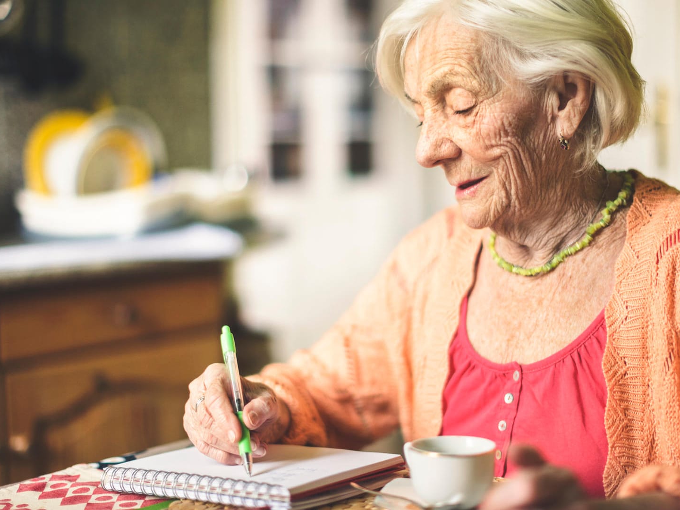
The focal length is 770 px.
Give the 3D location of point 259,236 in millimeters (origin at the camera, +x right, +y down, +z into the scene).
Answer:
(-250, -58, 2424)

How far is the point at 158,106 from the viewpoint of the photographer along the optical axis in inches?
110

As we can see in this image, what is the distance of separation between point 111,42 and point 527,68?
6.36 ft

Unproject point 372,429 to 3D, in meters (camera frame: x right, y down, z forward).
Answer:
(0.06, 0.30, 1.32)

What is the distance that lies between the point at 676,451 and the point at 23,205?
197 cm

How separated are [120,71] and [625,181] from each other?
1.98 metres

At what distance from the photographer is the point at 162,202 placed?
226 centimetres

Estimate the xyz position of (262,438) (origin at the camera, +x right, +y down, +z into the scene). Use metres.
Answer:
(-0.11, 0.26, 1.10)

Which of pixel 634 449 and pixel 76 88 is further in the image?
pixel 76 88

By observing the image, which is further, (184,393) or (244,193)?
(244,193)

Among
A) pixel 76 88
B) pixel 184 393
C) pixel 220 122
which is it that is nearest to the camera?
pixel 184 393

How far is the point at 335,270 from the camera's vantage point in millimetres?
3561

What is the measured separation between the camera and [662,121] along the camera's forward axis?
7.95 feet

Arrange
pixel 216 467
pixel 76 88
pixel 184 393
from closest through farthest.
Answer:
pixel 216 467 → pixel 184 393 → pixel 76 88

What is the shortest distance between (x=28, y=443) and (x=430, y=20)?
4.44 ft

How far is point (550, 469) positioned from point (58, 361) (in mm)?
1521

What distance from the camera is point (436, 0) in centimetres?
111

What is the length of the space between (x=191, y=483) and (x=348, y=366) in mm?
473

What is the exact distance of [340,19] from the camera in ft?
12.1

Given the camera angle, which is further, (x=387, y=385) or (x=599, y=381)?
(x=387, y=385)

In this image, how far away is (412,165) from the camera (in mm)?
3971

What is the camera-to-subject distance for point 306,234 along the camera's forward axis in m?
3.54

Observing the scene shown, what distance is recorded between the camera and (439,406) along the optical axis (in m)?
1.21
